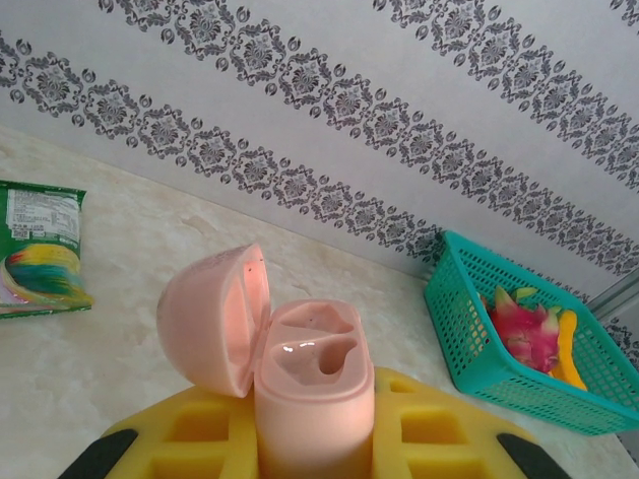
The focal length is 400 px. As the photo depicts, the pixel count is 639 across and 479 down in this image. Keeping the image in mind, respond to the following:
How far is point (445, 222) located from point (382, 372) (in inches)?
22.95

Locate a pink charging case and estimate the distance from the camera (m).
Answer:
(310, 388), 0.063 m

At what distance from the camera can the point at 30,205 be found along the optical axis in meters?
0.351

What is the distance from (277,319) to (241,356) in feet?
0.048

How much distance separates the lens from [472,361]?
1.654 feet

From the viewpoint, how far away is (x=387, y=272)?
662 millimetres

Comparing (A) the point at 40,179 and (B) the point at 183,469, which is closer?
(B) the point at 183,469

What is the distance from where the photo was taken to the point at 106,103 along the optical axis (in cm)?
44.5

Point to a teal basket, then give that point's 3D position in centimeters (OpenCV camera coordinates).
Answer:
[452, 332], at (18.7, 13.0, 56.1)

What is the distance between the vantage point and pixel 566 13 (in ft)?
1.492

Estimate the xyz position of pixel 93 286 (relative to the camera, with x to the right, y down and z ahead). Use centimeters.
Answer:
(-20.6, 4.3, 35.8)

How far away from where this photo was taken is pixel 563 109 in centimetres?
53.3

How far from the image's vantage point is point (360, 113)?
19.56 inches

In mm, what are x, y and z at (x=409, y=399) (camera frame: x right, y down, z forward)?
(17, 30, 75)

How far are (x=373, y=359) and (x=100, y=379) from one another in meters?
0.302

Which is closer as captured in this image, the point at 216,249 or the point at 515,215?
the point at 216,249

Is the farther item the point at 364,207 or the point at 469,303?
the point at 364,207

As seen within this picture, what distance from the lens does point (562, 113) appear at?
536 mm

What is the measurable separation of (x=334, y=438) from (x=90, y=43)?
478mm
